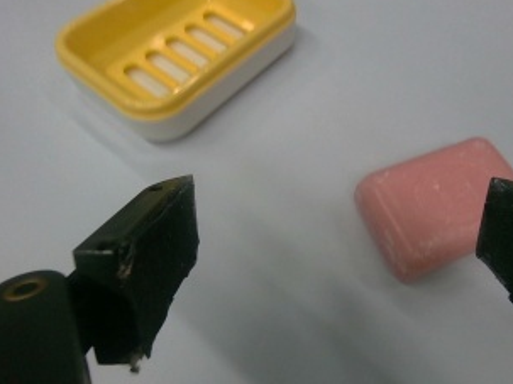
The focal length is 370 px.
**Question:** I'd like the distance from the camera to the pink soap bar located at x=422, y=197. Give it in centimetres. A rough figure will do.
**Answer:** 17 cm

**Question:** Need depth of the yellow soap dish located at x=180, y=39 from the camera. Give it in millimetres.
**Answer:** 243 mm

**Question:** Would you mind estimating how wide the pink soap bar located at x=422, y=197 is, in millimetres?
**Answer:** 51 mm

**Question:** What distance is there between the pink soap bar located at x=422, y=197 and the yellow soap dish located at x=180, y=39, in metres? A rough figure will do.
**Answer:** 0.18 m

